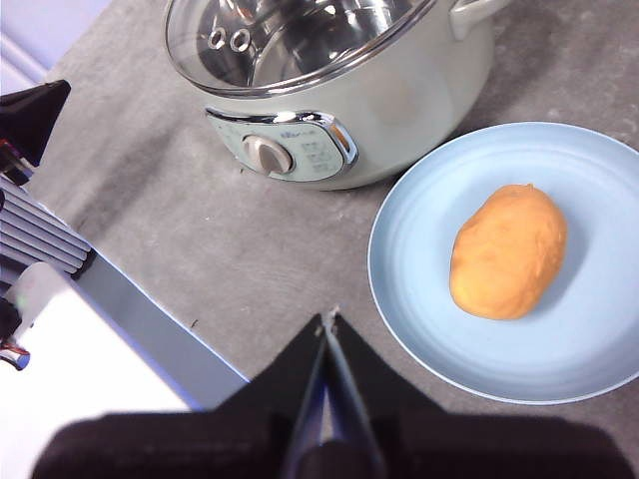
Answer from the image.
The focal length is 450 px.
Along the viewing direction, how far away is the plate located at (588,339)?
about 275 millimeters

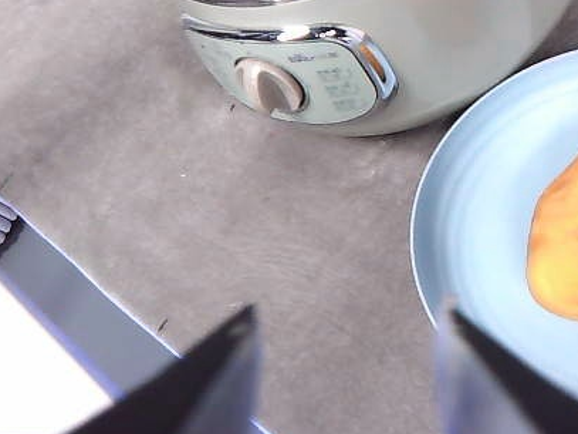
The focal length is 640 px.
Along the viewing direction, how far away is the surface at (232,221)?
about 418 millimeters

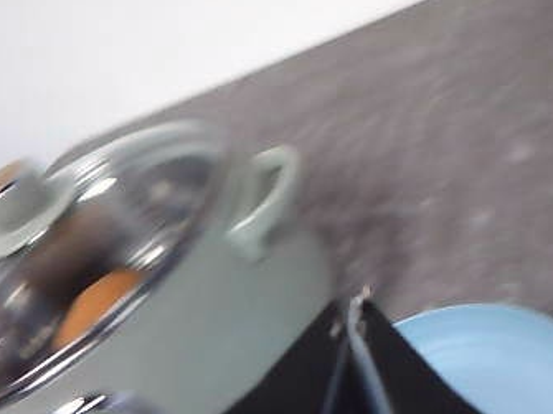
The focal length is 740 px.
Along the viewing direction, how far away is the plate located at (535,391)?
about 350 millimeters

